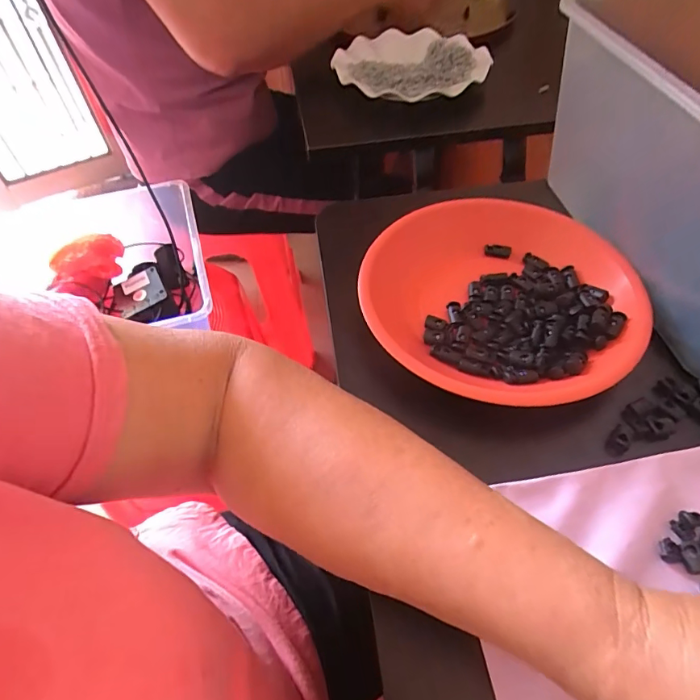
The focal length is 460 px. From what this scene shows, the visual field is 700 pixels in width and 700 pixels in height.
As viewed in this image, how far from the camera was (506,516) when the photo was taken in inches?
7.31

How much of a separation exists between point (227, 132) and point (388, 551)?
763mm

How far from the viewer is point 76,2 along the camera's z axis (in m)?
0.612

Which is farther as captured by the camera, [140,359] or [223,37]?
[223,37]

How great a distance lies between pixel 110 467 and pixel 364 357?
0.186 m

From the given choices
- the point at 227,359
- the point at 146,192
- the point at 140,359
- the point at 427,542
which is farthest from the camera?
the point at 146,192

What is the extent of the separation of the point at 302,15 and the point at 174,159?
31.9cm

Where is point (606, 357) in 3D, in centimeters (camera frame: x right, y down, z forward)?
(16.6, 0.5, 29.9)

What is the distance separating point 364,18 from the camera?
0.666 metres

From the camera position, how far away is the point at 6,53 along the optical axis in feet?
4.497

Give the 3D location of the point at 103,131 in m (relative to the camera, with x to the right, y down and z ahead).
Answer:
(-0.843, -0.749, 1.573)

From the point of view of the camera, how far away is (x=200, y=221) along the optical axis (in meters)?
0.864

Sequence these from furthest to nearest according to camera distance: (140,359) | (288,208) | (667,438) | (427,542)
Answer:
(288,208), (667,438), (140,359), (427,542)

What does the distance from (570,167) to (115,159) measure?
1.696 m

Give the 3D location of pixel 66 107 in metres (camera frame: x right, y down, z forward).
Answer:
(-0.935, -0.799, 1.517)

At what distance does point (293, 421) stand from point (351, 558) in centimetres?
6.7

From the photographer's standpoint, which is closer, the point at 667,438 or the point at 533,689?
the point at 533,689

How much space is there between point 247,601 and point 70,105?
5.681 feet

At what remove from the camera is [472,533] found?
0.592ft

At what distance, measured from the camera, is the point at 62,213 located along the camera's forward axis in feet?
3.335

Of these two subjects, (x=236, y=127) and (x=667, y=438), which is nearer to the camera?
(x=667, y=438)

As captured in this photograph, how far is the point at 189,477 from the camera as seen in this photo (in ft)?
0.816

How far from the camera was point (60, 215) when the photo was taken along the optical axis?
103.0cm
